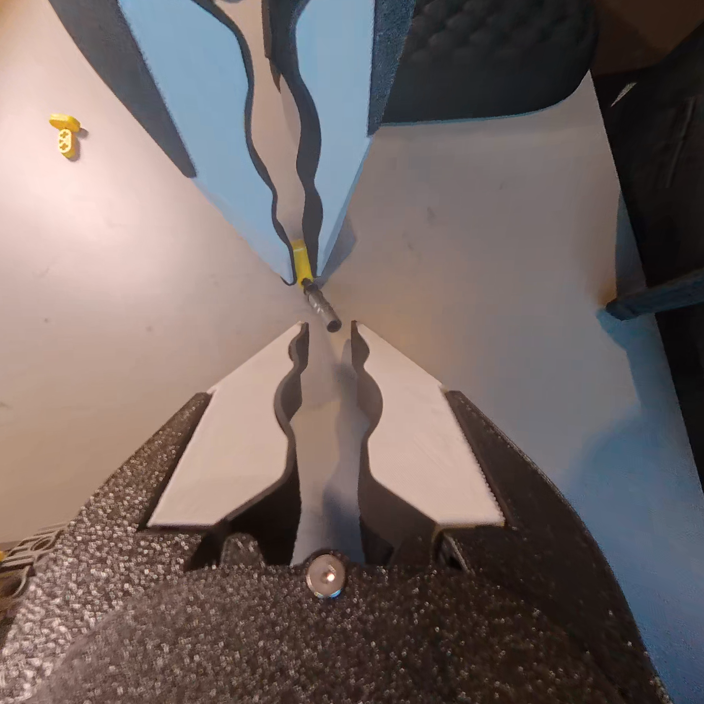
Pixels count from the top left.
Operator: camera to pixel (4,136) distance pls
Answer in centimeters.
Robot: 19.0
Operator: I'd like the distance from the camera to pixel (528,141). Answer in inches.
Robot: 7.9
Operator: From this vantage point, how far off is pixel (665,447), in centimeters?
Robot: 16.1
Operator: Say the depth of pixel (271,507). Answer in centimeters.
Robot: 6.6
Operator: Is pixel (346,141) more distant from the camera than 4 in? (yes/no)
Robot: Yes
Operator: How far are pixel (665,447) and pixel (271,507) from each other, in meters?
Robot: 0.186
